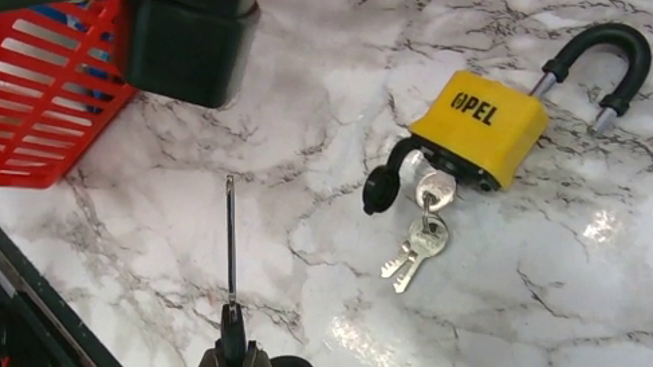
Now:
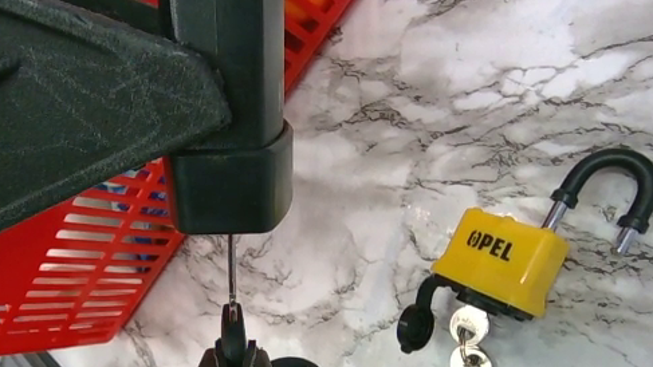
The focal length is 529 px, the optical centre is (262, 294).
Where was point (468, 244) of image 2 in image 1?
[452, 106]
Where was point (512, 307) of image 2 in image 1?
[485, 172]
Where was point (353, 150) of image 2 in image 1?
[344, 2]
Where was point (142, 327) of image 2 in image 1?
[86, 177]
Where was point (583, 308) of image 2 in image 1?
[547, 186]
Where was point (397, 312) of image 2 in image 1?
[363, 177]
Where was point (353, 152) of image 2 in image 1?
[344, 3]
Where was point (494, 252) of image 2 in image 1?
[477, 115]
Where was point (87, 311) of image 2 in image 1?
[26, 147]
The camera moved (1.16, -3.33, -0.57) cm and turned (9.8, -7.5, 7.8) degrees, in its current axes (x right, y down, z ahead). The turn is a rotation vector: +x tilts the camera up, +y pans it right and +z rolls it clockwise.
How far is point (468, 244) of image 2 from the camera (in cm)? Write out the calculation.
Match in image 1: (452, 106)
Lens distortion: small
With the camera's turn undone = (452, 106) rotated by (-9.8, 7.5, -7.8) degrees = (501, 167)
Parallax in y = 167 − 244 = -77 px
Pixels from centre = 167 − 294 = -127 px
Depth = (focal length × move down − pixels from centre × move ahead) / parallax = (529 × (-3.33) − (-127) × (-0.57)) / (-77) = (-1761.57 − 72.39) / (-77) = -1833.96 / (-77) = 23.8 cm
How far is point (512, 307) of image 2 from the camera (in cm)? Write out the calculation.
Match in image 1: (485, 172)
Lens distortion: small
With the camera's turn undone = (485, 172) rotated by (-9.8, 7.5, -7.8) degrees = (550, 225)
Parallax in y = 225 − 307 = -82 px
Pixels from centre = 225 − 294 = -69 px
Depth = (focal length × move down − pixels from centre × move ahead) / parallax = (529 × (-3.33) − (-69) × (-0.57)) / (-82) = (-1761.57 − 39.33) / (-82) = -1800.9 / (-82) = 22.0 cm
